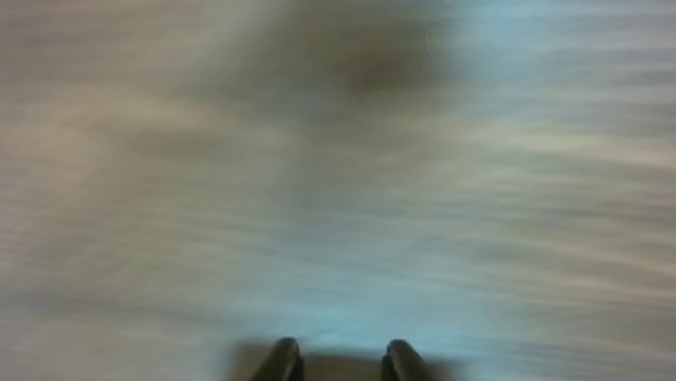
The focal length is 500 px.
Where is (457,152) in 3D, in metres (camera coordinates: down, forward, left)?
(-0.011, 0.150, -0.036)

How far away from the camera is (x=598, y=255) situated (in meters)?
0.154

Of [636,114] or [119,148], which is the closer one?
[636,114]

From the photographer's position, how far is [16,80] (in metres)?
0.162

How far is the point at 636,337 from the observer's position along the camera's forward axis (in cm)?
16.0

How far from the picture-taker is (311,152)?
0.511ft

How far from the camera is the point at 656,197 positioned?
14.7 centimetres

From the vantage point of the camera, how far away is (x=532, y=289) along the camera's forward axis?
159 mm

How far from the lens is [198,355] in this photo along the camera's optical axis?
18.2cm

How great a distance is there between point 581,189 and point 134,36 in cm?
14.4

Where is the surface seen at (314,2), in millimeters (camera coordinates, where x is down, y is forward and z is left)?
(-55, 144, 7)

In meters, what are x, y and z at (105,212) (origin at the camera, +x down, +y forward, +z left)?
(0.008, 0.171, 0.080)

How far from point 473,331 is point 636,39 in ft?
0.330

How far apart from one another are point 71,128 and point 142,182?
0.029 metres

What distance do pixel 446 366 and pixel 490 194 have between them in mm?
62

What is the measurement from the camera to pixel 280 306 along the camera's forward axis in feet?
0.564

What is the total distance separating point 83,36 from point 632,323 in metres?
0.196

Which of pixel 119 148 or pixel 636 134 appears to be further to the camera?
pixel 119 148

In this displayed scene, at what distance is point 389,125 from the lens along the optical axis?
0.494 ft

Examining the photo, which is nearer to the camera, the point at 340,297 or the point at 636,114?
the point at 636,114

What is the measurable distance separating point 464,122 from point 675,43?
0.060 metres
